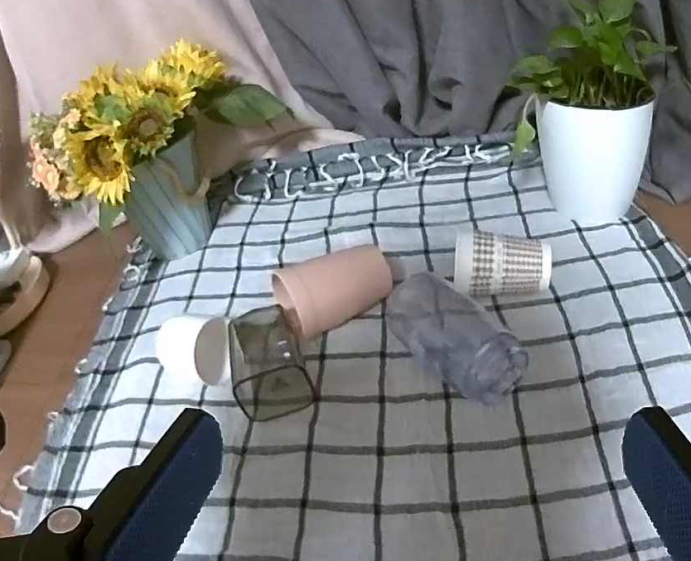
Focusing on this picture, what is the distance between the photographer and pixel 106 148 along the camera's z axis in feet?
1.701

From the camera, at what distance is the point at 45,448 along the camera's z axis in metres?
0.466

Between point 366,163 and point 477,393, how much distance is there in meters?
0.422

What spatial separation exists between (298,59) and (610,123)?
17.76 inches

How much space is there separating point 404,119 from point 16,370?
0.656 meters

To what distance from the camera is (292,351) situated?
489mm

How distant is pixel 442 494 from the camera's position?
0.352 m

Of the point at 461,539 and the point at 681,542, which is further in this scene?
the point at 461,539

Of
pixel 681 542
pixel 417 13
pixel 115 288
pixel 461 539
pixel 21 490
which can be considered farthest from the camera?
pixel 115 288

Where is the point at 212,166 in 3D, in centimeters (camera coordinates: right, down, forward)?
(-20.6, -17.1, 75.2)

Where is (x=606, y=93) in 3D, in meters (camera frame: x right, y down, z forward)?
(0.288, -0.213, 0.494)

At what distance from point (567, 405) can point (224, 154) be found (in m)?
0.589

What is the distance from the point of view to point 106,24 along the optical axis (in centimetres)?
61.4

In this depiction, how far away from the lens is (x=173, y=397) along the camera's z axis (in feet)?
1.610

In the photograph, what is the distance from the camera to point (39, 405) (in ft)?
1.740

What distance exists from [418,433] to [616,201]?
0.362 metres

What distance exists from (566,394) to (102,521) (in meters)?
0.392

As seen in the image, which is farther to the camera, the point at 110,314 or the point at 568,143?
the point at 110,314

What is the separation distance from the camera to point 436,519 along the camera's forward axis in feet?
1.103

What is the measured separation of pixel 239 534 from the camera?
36.0 cm

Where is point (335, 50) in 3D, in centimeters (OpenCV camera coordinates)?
(-2.1, -30.3, 62.8)

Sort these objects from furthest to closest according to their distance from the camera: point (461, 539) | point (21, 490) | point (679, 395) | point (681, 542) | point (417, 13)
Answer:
point (417, 13)
point (21, 490)
point (679, 395)
point (461, 539)
point (681, 542)

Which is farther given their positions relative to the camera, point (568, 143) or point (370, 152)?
point (370, 152)
